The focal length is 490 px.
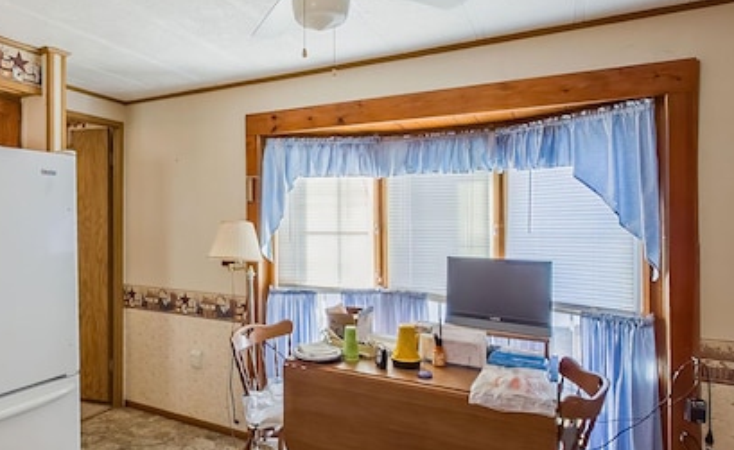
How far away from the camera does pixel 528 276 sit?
8.02ft

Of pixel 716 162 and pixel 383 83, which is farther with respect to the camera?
pixel 383 83

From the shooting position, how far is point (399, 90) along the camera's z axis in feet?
8.82

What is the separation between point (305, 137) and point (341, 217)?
0.56m

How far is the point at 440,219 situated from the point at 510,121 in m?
0.66

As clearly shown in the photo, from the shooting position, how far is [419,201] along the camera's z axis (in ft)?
9.97

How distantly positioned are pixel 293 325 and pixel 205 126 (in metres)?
1.44

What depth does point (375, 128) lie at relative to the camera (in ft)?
9.52

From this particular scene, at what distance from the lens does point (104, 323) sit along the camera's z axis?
3530 mm

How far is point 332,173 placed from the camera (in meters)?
3.03

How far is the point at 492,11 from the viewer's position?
2.15 metres

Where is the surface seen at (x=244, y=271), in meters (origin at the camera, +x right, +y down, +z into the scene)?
(-0.78, 0.29, 3.06)

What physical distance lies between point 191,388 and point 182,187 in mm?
1379

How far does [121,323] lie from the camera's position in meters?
3.50

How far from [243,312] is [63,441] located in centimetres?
124

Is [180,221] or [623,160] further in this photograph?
[180,221]

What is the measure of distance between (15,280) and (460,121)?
7.39ft

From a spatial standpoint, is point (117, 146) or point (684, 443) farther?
point (117, 146)

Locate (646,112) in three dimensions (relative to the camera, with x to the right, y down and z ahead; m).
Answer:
(1.19, -0.49, 2.29)

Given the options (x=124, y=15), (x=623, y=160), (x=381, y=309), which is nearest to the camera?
(x=124, y=15)

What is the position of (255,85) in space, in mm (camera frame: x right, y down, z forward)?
(-715, -890, 3046)

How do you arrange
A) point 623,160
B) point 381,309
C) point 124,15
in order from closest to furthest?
point 124,15
point 623,160
point 381,309

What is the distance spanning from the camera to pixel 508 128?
2.72 metres
